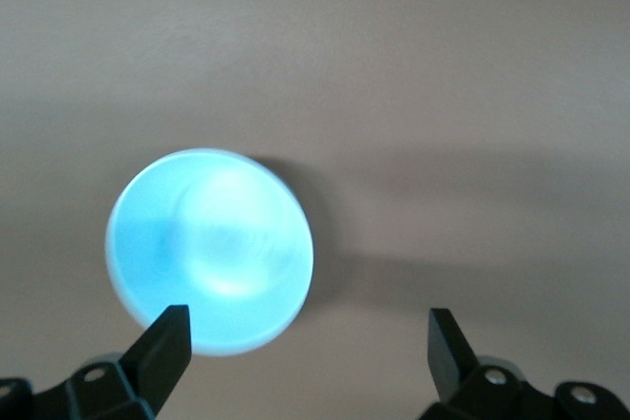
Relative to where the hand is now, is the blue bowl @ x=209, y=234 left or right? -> I'm going with left.
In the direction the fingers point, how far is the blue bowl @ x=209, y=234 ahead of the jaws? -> That'd be 0.11 m.
